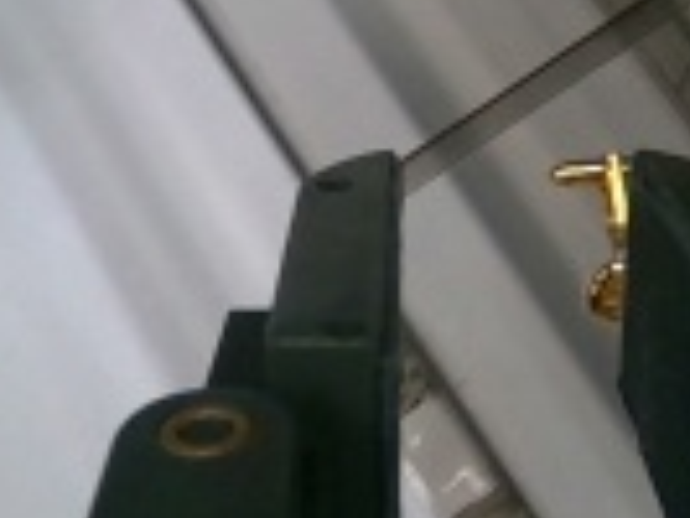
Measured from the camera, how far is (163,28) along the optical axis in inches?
9.98

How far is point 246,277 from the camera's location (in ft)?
0.797

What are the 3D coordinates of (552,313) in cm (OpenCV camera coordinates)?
(4.3, 1.1, 23.4)

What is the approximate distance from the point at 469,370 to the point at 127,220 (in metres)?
0.080

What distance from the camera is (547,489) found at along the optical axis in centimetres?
22.9

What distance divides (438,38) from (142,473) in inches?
7.49

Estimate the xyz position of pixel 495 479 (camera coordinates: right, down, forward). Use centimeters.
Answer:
(2.0, 2.8, 14.8)

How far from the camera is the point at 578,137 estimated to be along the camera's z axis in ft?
0.780

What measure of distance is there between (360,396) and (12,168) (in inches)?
7.66

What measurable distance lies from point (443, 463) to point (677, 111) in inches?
4.60

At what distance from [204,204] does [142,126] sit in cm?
2.3

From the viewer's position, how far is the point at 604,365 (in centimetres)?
23.1

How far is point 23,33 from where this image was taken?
258mm

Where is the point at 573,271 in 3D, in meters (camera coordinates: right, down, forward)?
(0.048, 0.003, 0.234)

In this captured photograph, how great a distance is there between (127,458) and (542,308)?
17.4cm

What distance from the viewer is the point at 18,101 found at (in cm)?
25.5

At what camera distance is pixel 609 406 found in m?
0.230

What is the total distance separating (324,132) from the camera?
246 mm
